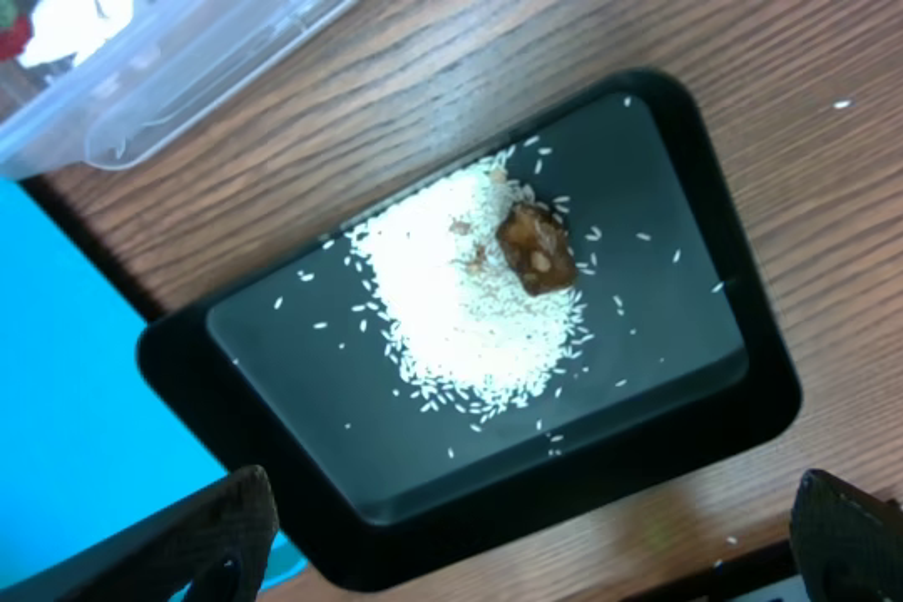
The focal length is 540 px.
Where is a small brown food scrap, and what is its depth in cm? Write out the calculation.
Pixel: (532, 236)
Edges: (523, 204), (547, 291)
Apparent span = √((547 - 523)² + (291 - 204)²) = 90 px
Real span ≈ 4.1 cm
Depth = focal length × real span / apparent span = 540 × 4.1 / 90 = 24.6 cm
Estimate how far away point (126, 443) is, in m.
0.31
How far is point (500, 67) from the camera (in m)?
0.24
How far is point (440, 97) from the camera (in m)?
0.24
